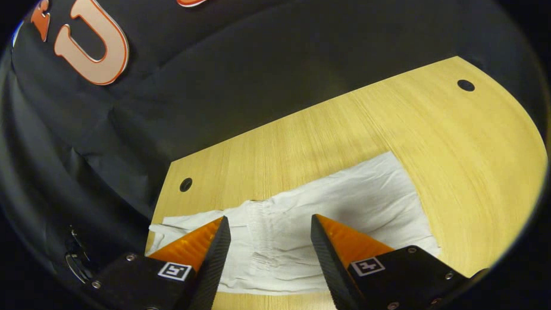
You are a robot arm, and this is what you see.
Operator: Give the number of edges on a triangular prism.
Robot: Nine edges
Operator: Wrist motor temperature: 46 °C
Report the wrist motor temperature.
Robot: The wrist motor temperature is 46 °C.
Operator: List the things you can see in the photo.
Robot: I can see a wooden table, a white piece of fabric, two black and orange gripper fingers with printed markers, a black backdrop, and orange and white letters.
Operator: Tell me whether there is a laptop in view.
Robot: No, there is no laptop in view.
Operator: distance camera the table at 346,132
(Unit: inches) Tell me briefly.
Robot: Close to 15.7 inches.
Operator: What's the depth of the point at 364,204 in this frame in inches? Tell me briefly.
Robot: Close to 10.3 inches.
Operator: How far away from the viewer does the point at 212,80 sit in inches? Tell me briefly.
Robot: Maybe 14.6 inches.
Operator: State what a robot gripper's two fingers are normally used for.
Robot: Grasping and holding objects
